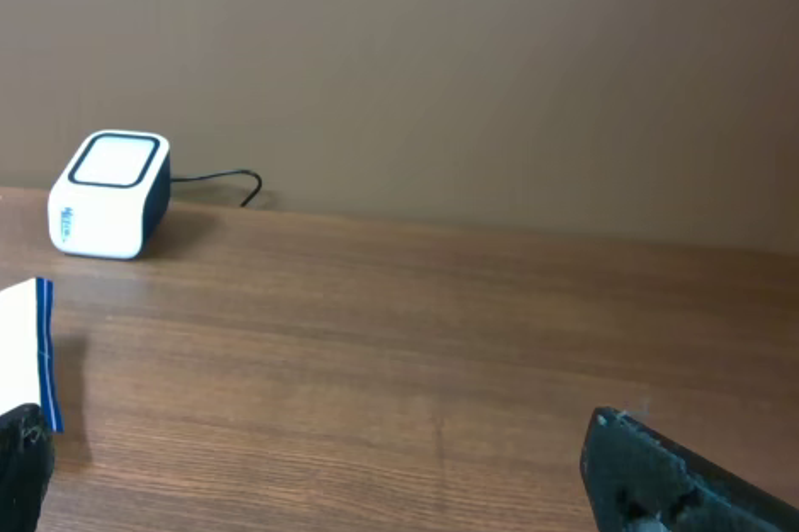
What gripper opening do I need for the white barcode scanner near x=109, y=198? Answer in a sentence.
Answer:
The physical width of the white barcode scanner near x=109, y=198 comes out to 0.106 m.
